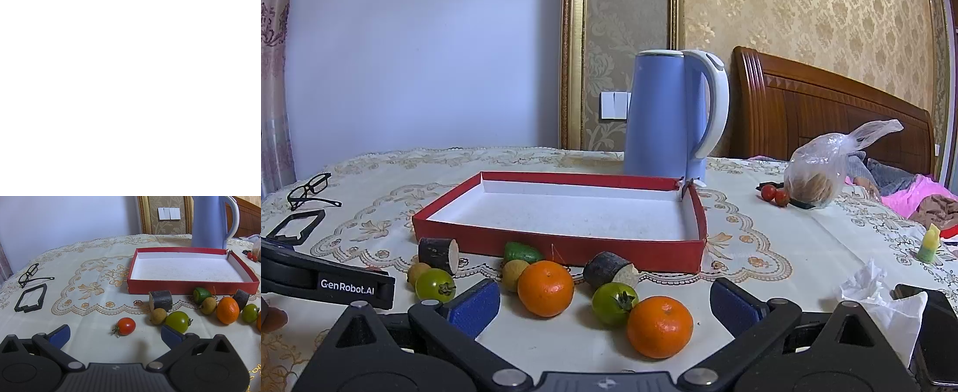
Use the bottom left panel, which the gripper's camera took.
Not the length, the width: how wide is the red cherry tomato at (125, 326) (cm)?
2.7 cm
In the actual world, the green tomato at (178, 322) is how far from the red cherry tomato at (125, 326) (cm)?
7.4 cm
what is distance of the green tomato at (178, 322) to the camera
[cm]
16.8 cm
